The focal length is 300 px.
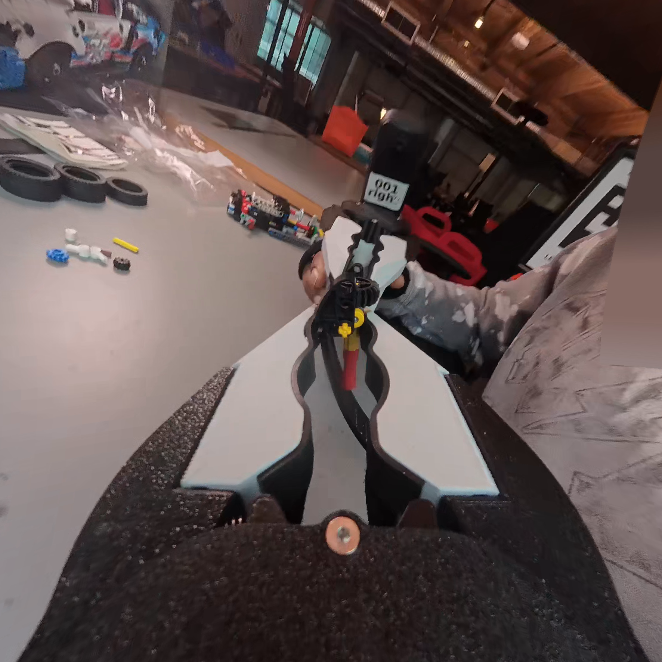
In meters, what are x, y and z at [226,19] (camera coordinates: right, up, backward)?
(-0.927, 2.816, -2.884)

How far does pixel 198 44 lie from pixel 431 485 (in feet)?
12.543

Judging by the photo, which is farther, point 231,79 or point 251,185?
point 231,79

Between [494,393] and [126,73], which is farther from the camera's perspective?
[126,73]

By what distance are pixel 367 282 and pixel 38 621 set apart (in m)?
0.188

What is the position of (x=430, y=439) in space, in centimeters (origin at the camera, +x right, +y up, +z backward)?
(2.5, -2.7, -7.1)

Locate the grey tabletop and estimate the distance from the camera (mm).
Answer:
(157, 351), 240 mm

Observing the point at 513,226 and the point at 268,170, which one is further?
the point at 513,226

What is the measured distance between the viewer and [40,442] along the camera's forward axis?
164 millimetres

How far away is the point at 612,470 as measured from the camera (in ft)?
0.582

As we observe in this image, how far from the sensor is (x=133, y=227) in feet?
1.149

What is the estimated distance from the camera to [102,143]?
1.506 feet

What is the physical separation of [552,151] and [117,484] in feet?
21.764

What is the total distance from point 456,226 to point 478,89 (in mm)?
2299

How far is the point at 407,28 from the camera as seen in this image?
4611 millimetres

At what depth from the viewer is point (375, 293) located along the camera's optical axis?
0.124 m

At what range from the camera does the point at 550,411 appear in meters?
0.231

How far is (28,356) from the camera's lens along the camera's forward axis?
194mm

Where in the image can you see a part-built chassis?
(272,215)
